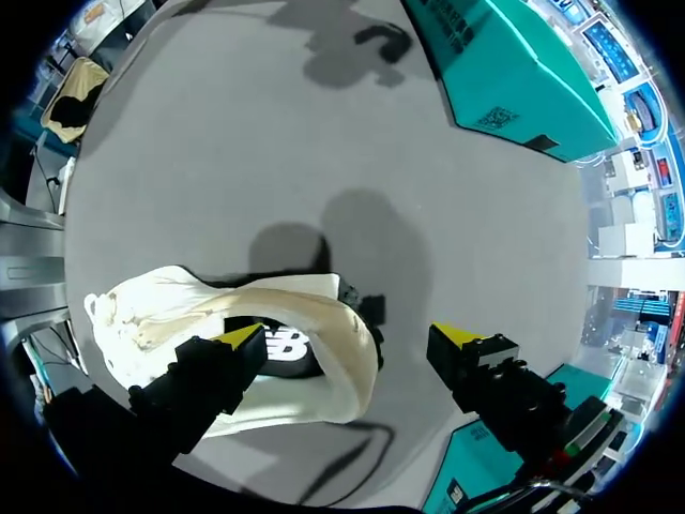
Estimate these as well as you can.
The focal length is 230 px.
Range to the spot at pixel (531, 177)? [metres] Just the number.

0.237

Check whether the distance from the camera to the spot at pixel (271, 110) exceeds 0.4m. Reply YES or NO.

NO.

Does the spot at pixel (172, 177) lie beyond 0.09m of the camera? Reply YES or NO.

YES.

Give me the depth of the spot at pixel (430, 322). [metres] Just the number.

0.208

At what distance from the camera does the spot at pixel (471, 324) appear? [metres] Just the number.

0.215

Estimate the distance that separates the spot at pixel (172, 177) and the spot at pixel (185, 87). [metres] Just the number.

0.134

